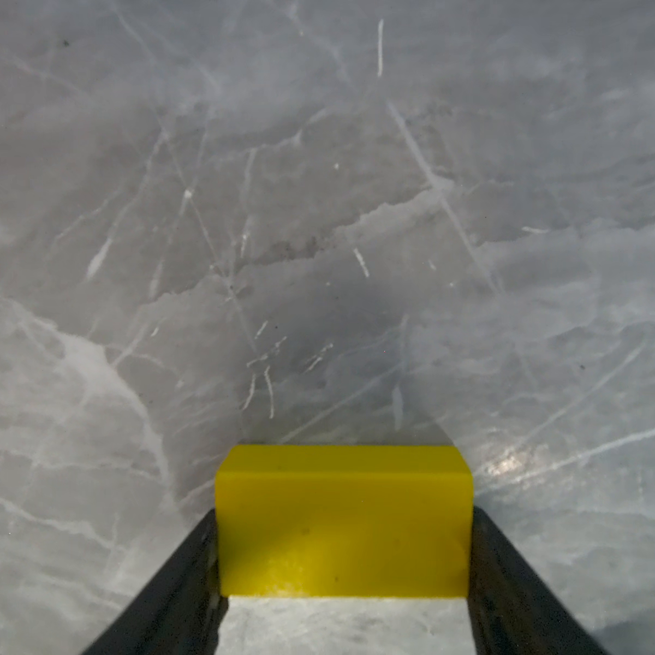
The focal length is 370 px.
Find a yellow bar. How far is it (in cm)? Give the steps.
Position in the image: (337, 519)
Edges: (216, 520), (471, 521)
Size in pixels = √((471 - 216)² + (521 - 520)²) = 255 px
True size ≈ 5.9 cm
Depth = focal length × true size / size in pixels = 370 × 5.9 / 255 = 8.6 cm
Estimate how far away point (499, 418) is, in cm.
9.9
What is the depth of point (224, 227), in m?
0.094
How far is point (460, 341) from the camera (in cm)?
9.6
